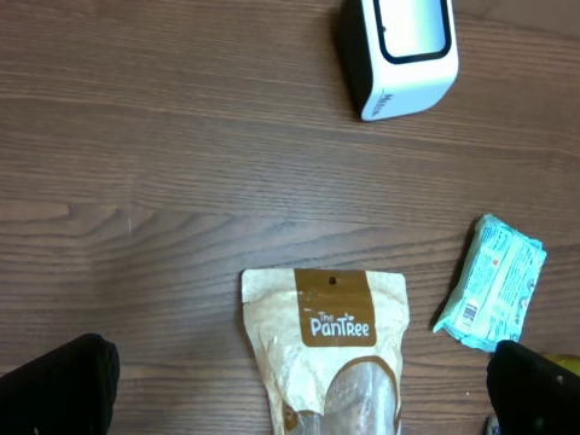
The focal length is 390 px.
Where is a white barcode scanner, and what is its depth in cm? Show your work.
Location: (396, 41)
Endpoints: (342, 60), (458, 60)
Apparent size = 458 - 342 = 116 px
Actual size ≈ 10.7 cm
Distance from the camera = focal length × actual size / apparent size = 390 × 10.7 / 116 = 36.0 cm
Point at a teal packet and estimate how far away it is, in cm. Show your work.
Location: (485, 312)
Endpoints: (471, 346), (518, 232)
Apparent size = √((518 - 471)² + (346 - 232)²) = 123 px
Actual size ≈ 11.8 cm
Distance from the camera = focal length × actual size / apparent size = 390 × 11.8 / 123 = 37.4 cm
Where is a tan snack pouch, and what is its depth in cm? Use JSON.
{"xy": [326, 315], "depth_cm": 31.5}
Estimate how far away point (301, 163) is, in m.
0.369
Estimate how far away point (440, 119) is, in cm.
41.5
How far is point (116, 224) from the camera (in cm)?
32.1
